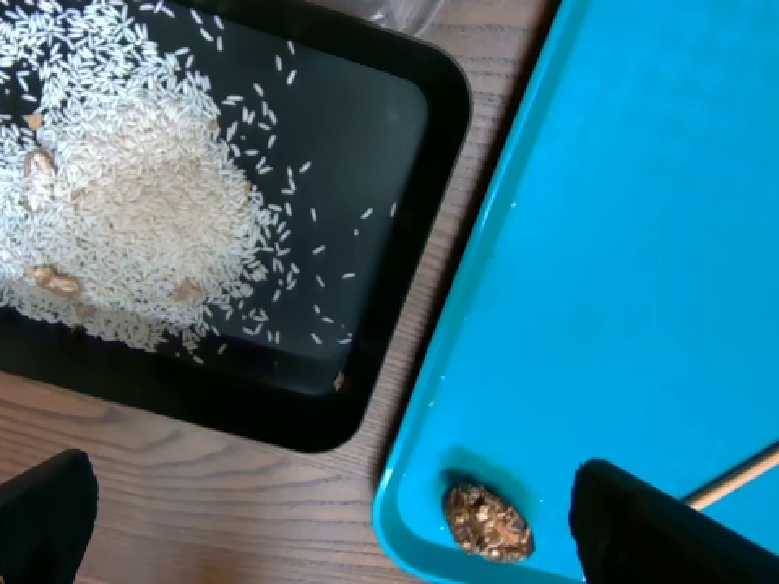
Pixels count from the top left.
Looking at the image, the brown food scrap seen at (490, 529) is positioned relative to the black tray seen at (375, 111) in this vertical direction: down.
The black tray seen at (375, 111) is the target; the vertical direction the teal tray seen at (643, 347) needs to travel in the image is up.
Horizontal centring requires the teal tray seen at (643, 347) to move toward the left.
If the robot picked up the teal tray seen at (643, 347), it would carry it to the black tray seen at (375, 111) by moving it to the left in the frame.
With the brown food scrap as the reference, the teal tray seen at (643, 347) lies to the right in the picture.
